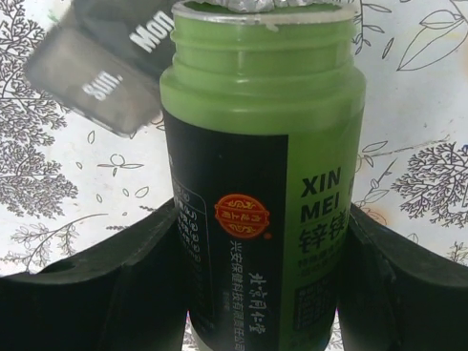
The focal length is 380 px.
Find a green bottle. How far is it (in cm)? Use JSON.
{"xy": [265, 87], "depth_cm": 7.2}
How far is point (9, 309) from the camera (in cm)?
4.5
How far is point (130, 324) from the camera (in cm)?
7.5
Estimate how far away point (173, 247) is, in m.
0.106
